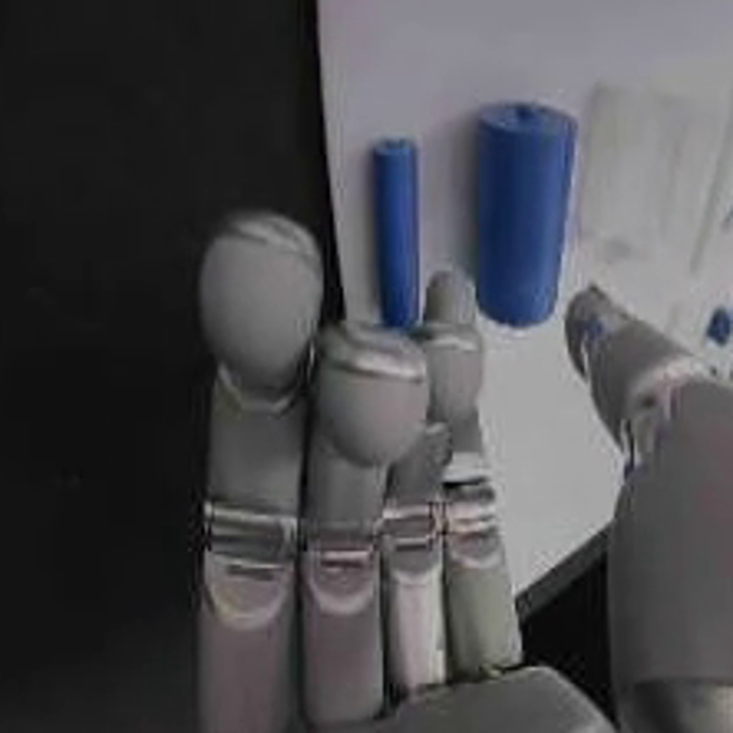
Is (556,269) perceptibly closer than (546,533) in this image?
Yes

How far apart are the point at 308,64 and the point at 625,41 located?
0.122 m

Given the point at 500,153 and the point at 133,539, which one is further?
the point at 133,539

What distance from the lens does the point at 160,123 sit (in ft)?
0.394

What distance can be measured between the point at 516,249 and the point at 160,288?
0.378ft

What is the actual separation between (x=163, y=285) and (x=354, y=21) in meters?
0.085

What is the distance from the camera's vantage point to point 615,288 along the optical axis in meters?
0.207

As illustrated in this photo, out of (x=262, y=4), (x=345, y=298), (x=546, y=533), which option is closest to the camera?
(x=262, y=4)

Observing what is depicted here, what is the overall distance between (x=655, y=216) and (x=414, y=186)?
0.473 feet

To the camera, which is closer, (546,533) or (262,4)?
(262,4)

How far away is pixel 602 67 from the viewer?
144 millimetres

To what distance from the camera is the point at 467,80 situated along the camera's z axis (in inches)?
5.32

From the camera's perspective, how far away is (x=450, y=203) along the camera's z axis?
6.11 inches

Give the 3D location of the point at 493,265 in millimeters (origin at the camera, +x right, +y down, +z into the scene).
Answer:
(42, -28, 146)

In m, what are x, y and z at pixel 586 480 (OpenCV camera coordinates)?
(0.158, 0.067, 0.292)

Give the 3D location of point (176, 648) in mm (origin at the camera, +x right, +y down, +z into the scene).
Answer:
(-108, 113, 215)

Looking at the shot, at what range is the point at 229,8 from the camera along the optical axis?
0.112 meters

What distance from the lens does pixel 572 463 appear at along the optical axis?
27.0 centimetres

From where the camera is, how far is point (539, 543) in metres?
0.302

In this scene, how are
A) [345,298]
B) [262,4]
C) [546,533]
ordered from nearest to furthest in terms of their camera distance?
[262,4] → [345,298] → [546,533]

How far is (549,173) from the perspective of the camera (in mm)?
122

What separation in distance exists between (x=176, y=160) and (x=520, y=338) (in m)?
0.149

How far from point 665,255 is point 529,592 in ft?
0.857
